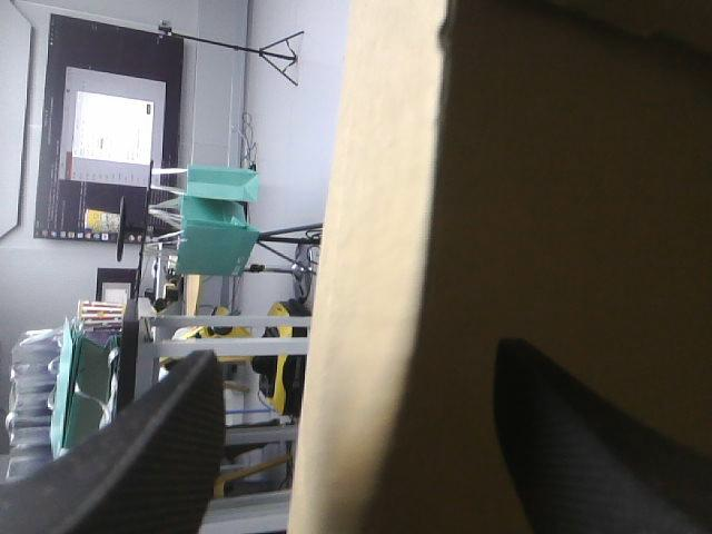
[INFO] the surface at (98, 384) depth value: 1.85 m
[INFO] the surface at (25, 464) camera range: 2.07 m
[INFO] camera range to the surface at (135, 448): 0.08 m
